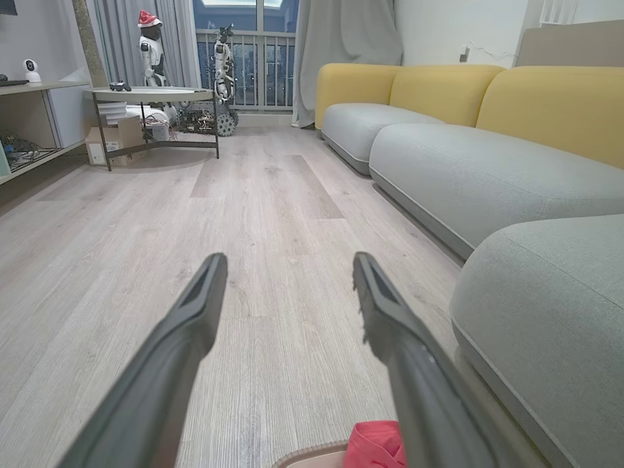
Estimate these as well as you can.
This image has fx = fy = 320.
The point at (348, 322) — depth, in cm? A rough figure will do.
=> 86cm.
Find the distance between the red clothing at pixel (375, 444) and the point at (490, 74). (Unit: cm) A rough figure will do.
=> 202cm.
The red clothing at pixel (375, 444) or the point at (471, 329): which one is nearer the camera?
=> The red clothing at pixel (375, 444).
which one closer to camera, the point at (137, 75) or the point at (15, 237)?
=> The point at (15, 237).
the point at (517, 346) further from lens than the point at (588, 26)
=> No.
